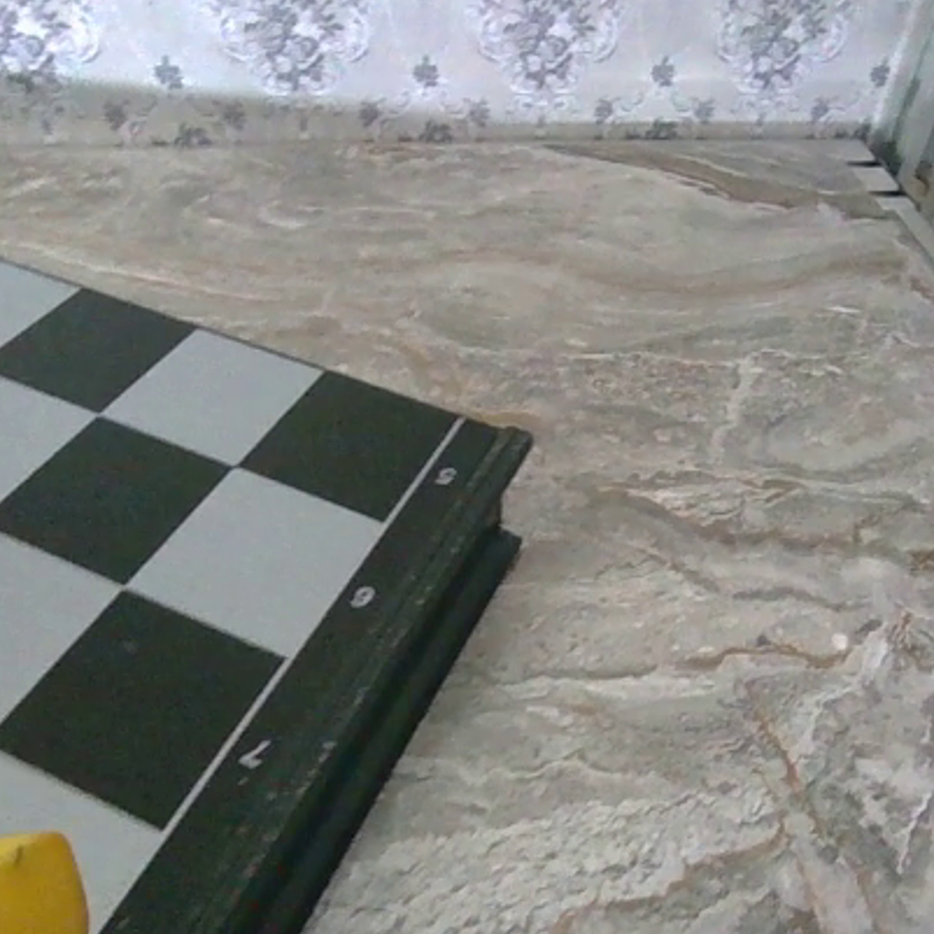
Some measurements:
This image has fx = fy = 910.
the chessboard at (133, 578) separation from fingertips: 130 millimeters
